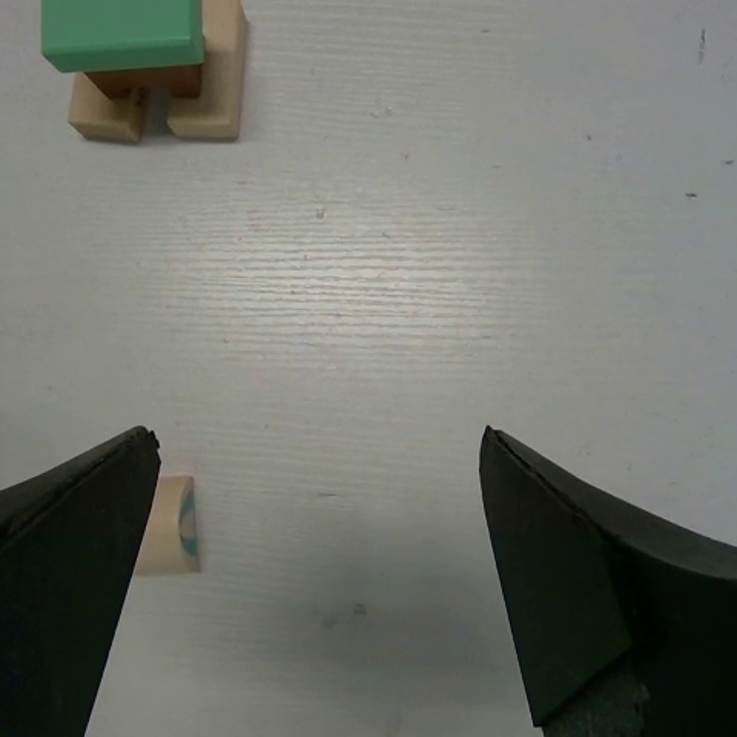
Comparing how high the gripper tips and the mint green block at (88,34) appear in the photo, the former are lower.
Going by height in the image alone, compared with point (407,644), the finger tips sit higher.
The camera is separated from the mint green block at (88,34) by 9 in.
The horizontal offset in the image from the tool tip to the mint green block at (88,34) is 4 in to the left.
